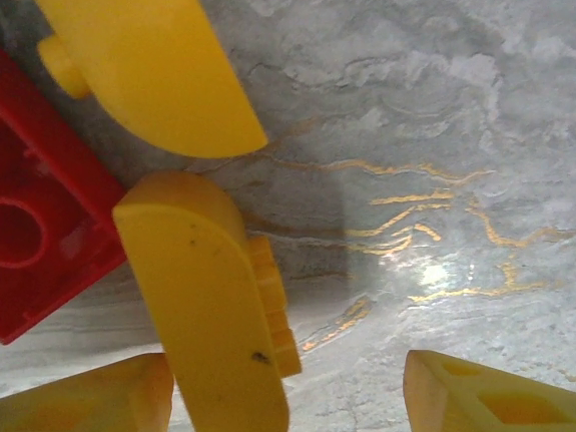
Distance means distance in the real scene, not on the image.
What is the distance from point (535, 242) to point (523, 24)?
0.058 meters

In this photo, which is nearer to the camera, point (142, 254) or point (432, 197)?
point (142, 254)

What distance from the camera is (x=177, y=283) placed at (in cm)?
6.6

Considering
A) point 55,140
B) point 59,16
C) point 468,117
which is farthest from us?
point 468,117

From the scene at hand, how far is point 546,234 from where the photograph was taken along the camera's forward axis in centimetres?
11.3

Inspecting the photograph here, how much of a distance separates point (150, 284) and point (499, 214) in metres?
0.093

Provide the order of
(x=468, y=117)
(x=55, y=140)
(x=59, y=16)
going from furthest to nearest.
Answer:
(x=468, y=117)
(x=55, y=140)
(x=59, y=16)

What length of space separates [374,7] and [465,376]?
0.080 meters

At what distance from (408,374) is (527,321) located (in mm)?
56

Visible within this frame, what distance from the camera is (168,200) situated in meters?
0.065

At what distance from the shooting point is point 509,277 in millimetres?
115

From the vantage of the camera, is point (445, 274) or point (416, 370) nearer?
point (416, 370)

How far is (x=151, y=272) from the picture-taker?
65 millimetres

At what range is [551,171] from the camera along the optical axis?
108mm

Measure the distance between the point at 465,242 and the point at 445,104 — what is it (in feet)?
0.125

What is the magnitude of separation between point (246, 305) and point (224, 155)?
0.087ft

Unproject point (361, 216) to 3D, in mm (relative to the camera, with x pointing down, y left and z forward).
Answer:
(0, -19, 102)

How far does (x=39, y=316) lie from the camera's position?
7.3 centimetres

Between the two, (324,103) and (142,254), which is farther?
(324,103)

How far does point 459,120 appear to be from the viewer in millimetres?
99

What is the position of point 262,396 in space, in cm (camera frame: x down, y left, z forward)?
(3.5, 0.5, 7.5)

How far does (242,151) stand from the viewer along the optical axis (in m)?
0.061

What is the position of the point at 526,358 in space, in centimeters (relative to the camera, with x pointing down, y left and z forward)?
(4.6, -7.7, 12.6)
